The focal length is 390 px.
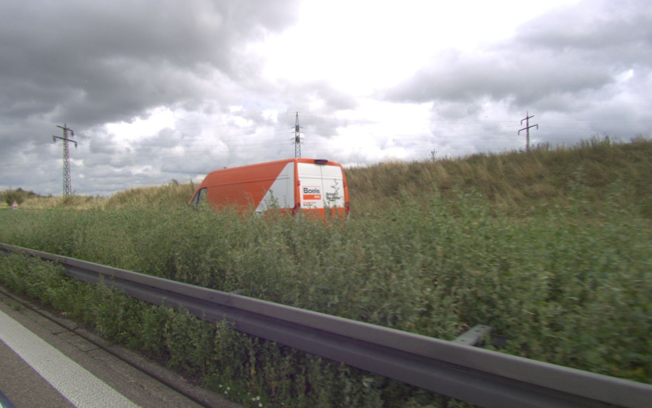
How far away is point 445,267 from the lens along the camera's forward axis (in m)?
2.46

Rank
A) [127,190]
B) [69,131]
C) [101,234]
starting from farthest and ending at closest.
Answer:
1. [69,131]
2. [127,190]
3. [101,234]

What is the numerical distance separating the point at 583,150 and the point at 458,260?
80.4 ft

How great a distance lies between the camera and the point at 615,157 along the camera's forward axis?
2149cm

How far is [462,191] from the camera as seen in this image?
3316 millimetres

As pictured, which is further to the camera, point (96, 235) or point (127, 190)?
point (127, 190)

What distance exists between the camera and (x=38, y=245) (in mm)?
6884

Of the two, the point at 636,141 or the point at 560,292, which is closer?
the point at 560,292

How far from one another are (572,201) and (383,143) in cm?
371

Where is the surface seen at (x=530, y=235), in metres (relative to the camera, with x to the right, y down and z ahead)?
(1.47, 0.22, 2.90)

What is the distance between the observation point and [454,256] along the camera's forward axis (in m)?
2.81

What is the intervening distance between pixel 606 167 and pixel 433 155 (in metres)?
10.7

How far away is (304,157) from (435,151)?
23.0 metres

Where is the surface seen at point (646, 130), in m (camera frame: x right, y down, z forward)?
(17.26, -3.85, 22.05)

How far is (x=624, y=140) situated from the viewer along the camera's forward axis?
22.3 metres

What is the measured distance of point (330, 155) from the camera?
312 inches

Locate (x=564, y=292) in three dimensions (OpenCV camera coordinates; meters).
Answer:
(1.32, 0.48, 2.25)

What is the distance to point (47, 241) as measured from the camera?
6.77 meters

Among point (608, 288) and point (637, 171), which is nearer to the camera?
point (608, 288)

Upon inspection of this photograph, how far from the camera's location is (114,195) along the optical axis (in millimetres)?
60963

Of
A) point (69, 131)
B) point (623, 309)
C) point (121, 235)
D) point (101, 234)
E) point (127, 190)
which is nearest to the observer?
point (623, 309)

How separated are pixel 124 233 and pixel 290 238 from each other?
3706 millimetres

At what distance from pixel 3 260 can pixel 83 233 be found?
3.76 metres
